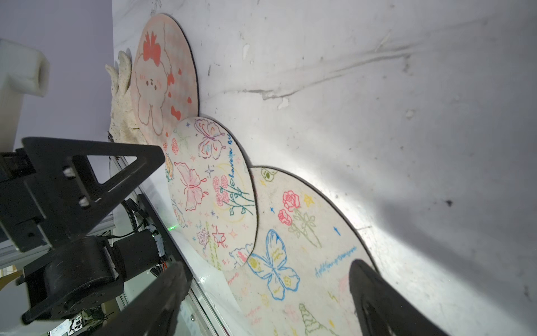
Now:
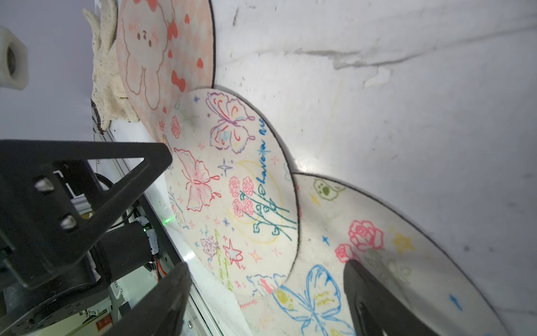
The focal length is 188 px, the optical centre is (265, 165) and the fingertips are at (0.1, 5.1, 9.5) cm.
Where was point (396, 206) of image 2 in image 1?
[302, 177]
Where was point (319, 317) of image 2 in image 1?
[276, 270]
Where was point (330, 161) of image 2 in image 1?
[268, 156]
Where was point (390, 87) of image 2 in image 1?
[289, 108]
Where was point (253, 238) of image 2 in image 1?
[230, 220]
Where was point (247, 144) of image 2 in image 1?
[221, 151]
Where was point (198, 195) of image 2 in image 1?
[193, 197]
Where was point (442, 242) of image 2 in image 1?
[326, 195]
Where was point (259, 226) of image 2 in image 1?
[233, 209]
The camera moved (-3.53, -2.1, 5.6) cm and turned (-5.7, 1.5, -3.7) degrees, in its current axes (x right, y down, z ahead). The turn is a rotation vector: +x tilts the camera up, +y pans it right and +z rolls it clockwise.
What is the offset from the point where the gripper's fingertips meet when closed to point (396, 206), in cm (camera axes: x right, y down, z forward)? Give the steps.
Same point in image 1: (302, 177)
Lens distortion: small
With the camera's turn undone = (302, 177) rotated by (5.7, -1.5, 3.7) degrees = (297, 160)
Disparity in x = 297 − 396 = -99 px
Pixels from centre = 297 − 265 = 32 px
Depth = (focal length × move right − pixels from centre × move ahead) ÷ disparity = (188 × (-3.53) − 32 × 5.6) ÷ (-99) = (-663.64 − 179.2) ÷ (-99) = -842.84 ÷ (-99) = 8.5 cm
Right of the camera ≈ 6.0 cm
Down from the camera ≈ 1.7 cm
From the fingertips = (right, down, depth) − fingertips = (6.0, 1.7, 8.5) − (0.1, 5.1, 9.5) = (5.9, -3.4, -1.0) cm
Between the fingers? no
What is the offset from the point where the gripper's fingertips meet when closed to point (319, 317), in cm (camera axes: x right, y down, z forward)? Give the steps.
Same point in image 1: (276, 270)
Lens distortion: small
With the camera's turn undone = (276, 270) rotated by (5.7, -1.5, 3.7) degrees = (265, 247)
Disparity in y = 247 − 317 = -70 px
Pixels from centre = 247 − 165 = 82 px
Depth = (focal length × move down − pixels from centre × move ahead) ÷ disparity = (188 × (-2.1) − 82 × 5.6) ÷ (-70) = (-394.8 − 459.2) ÷ (-70) = -854 ÷ (-70) = 12.2 cm
Right of the camera ≈ 3.5 cm
Down from the camera ≈ 9.2 cm
From the fingertips = (right, down, depth) − fingertips = (3.5, 9.2, 12.2) − (0.1, 5.1, 9.5) = (3.4, 4.1, 2.7) cm
Between the fingers? no
